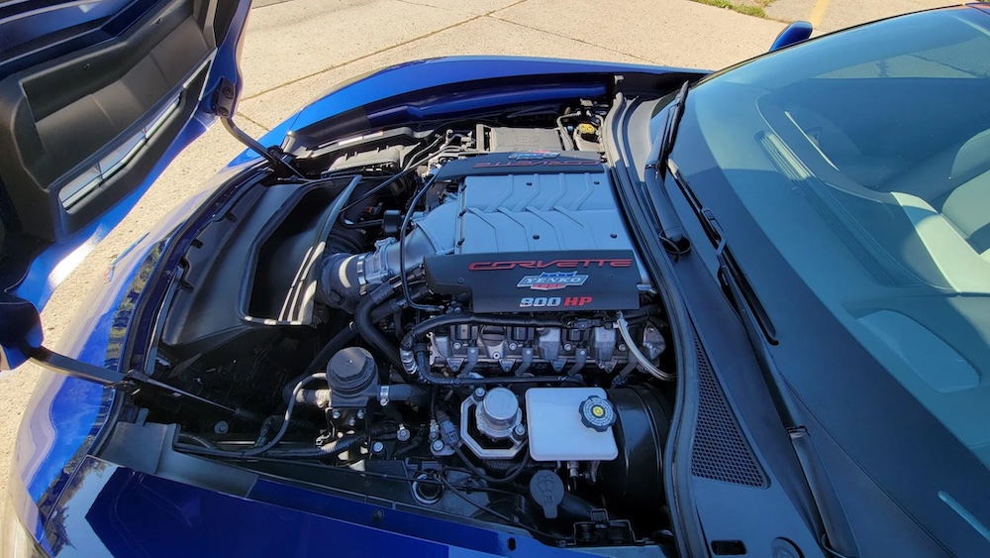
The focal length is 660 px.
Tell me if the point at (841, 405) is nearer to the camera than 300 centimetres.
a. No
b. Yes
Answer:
b.
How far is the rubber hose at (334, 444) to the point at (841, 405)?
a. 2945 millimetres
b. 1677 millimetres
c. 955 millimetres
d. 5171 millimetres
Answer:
c.
